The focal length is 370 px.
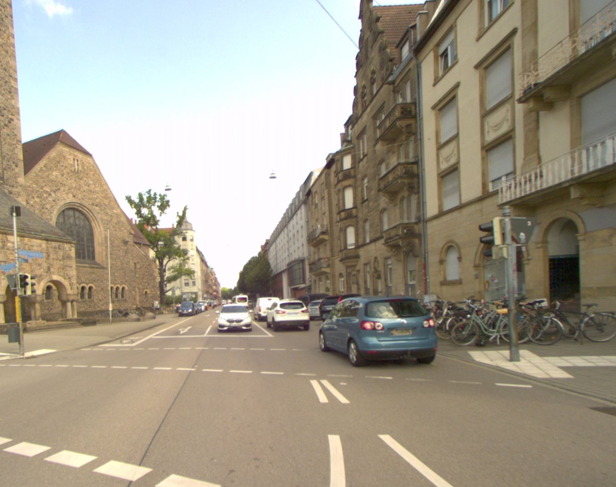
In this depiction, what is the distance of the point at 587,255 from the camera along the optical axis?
566 inches

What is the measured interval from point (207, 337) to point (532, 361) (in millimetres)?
12341

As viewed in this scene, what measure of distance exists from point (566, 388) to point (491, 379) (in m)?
1.08

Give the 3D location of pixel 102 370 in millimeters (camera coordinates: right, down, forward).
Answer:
(-5530, 3359, 8624)

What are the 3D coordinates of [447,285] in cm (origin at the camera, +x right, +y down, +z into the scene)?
(714, 244, 2167)

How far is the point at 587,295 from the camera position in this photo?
14.2m

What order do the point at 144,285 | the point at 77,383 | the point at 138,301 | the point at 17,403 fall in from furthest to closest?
the point at 144,285
the point at 138,301
the point at 77,383
the point at 17,403

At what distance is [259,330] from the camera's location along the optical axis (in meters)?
20.4

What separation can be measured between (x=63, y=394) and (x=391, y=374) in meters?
6.85

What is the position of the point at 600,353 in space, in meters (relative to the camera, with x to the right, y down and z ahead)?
(6.34, 2.57, 9.53)

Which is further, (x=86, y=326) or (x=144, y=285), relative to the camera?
(x=144, y=285)

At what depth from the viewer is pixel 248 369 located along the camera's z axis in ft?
28.5

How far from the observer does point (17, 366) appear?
9755 mm

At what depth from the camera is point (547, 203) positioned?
1600 centimetres

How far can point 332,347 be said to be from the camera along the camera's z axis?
9798 millimetres

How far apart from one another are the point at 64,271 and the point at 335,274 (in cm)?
2724

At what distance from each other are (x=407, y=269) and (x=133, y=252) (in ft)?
107

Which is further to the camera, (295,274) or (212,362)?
(295,274)

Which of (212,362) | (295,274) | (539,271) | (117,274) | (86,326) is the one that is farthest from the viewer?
(295,274)

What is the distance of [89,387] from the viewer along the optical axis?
21.9 ft

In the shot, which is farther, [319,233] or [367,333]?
[319,233]

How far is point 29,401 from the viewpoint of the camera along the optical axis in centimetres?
553

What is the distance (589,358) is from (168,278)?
67.9 meters
